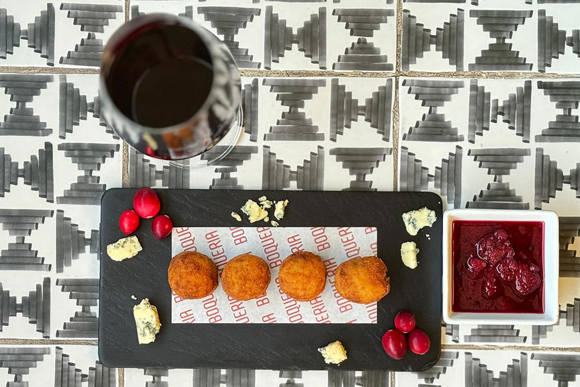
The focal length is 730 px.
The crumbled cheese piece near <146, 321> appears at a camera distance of 55.4 cm.
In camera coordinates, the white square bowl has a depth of 53.4 cm.
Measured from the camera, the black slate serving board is 55.9 cm away.
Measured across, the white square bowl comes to 8.8 cm.
